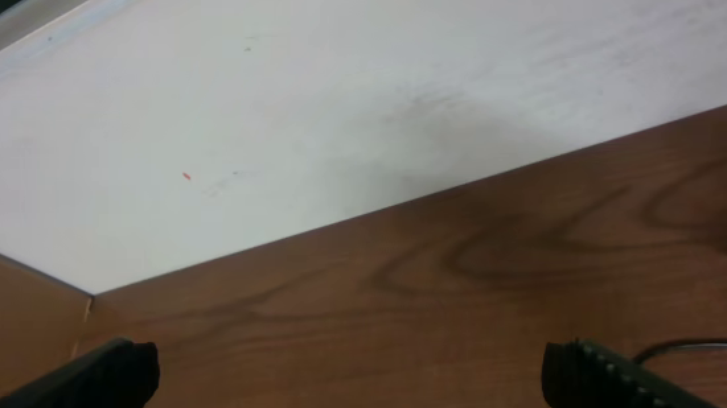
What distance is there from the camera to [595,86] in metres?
0.436

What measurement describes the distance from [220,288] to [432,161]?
350 mm

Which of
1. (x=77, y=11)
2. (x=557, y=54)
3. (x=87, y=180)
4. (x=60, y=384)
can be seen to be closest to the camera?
(x=60, y=384)

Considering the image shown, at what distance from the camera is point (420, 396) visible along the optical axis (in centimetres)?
42.5

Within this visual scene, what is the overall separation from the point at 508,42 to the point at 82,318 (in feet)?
2.441

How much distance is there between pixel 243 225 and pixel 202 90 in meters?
0.225

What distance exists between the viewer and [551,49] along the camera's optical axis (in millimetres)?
399

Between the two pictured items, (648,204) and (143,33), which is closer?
(143,33)

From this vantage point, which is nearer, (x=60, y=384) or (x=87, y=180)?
(x=60, y=384)

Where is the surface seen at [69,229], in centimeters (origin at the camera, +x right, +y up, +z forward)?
(-39.9, -3.4, 56.7)

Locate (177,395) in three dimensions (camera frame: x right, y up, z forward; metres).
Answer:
(-0.240, -0.247, 0.539)

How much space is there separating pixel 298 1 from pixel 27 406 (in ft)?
1.138

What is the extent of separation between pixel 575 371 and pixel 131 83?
430mm

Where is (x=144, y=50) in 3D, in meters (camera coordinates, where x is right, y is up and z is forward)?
(-0.192, 0.134, 0.372)

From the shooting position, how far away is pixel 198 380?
538mm

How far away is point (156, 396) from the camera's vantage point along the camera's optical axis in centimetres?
55.1

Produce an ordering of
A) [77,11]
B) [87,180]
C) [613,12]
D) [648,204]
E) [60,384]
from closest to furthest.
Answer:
1. [60,384]
2. [77,11]
3. [613,12]
4. [648,204]
5. [87,180]

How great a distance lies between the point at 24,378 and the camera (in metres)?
0.589

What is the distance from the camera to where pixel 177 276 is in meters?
0.661

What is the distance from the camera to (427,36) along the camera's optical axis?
0.379 metres

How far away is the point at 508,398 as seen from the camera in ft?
1.293

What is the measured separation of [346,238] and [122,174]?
282 millimetres

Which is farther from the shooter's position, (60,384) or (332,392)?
(332,392)
